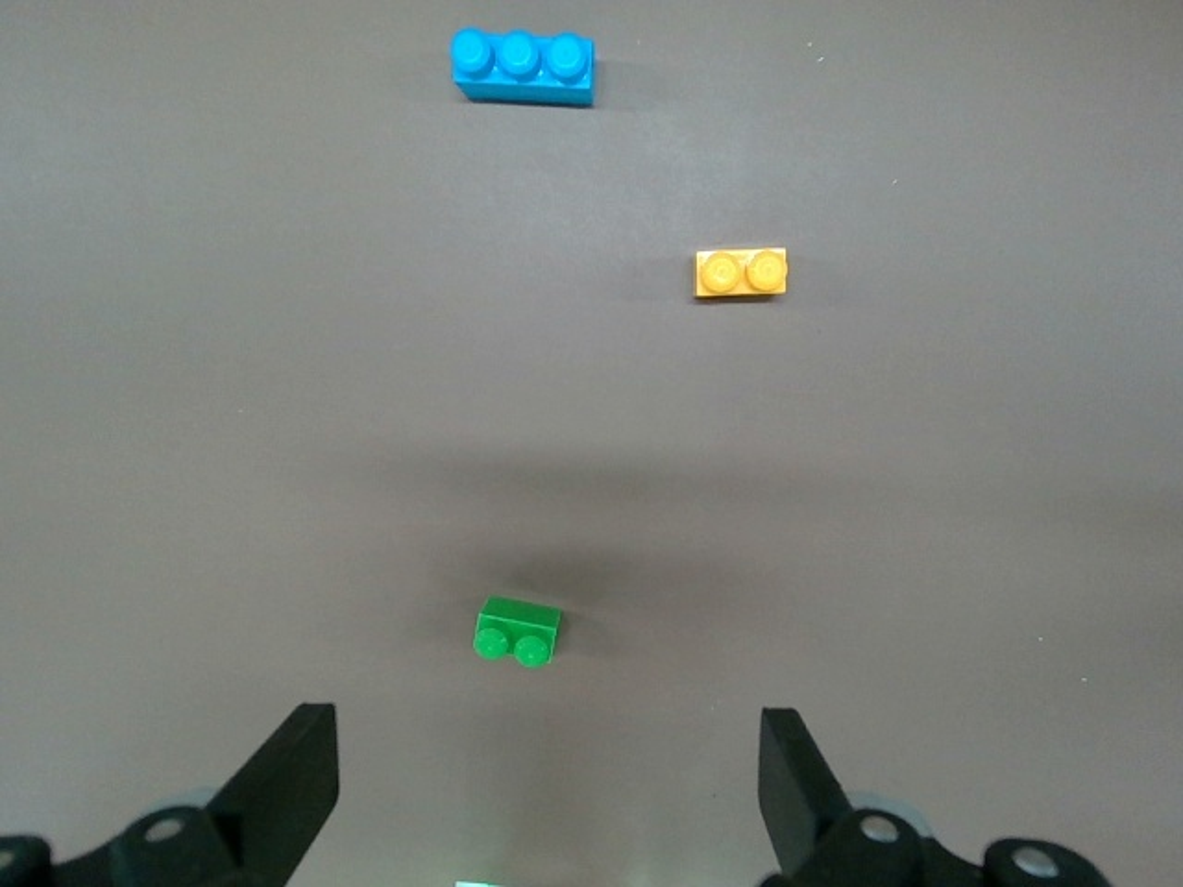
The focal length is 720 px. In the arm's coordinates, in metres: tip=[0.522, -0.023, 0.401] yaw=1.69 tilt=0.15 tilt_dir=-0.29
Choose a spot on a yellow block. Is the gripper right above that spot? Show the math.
Yellow block: at (725, 272)
Going straight down, the gripper lands at: (616, 412)
Offset right in the image ~ 0.077 m
Offset up in the image ~ 0.105 m
Image right, in the arm's axes = (cos(yaw), sin(yaw)) = (cos(1.69), sin(1.69)) = (-0.119, 0.993)
Image up, in the arm's axes = (-sin(yaw), cos(yaw)) = (-0.993, -0.119)
Move = offset right * image right + offset up * image up = 0.077 * (-0.119, 0.993) + 0.105 * (-0.993, -0.119) = (-0.113, 0.064) m
New position = tip + move = (0.522, -0.023) + (-0.113, 0.064) = (0.409, 0.041) m
Length of the move = sqrt((-0.113)**2 + 0.064**2) = 0.130 m
Lined up (within 0.02 m)? 0.130 >= 0.02, so no
